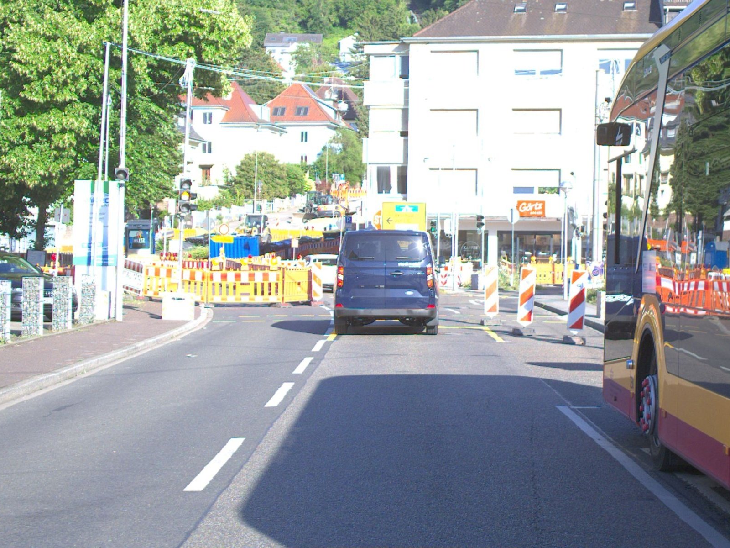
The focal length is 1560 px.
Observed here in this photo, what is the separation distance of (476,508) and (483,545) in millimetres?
1144

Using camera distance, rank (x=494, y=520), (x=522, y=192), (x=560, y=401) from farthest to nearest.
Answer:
(x=522, y=192) → (x=560, y=401) → (x=494, y=520)

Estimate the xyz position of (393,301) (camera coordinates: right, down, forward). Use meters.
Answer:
(0.53, 0.49, 28.49)

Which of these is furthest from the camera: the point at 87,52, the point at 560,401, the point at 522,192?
the point at 522,192

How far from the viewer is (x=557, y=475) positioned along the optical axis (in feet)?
35.6

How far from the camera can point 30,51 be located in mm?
42989

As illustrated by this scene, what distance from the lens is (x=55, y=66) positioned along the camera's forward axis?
42775mm

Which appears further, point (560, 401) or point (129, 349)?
point (129, 349)

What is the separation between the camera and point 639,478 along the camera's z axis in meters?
10.8

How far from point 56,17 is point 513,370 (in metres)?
28.7

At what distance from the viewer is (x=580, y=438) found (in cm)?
1320

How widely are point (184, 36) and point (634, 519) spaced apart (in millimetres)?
37523

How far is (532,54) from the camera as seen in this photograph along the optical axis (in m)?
78.5

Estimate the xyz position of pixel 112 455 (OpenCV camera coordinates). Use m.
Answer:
(-1.94, 1.39, 12.03)

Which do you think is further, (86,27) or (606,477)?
(86,27)

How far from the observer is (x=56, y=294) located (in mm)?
31654

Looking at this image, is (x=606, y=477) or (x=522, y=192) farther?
(x=522, y=192)

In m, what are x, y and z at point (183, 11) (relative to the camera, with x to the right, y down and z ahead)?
(-5.18, -7.46, 44.74)

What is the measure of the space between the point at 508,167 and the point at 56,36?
38868 mm

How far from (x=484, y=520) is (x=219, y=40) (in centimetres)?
3749

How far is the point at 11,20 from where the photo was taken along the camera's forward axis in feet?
144

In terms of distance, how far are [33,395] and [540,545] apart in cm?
1061

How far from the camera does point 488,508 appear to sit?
9.39m
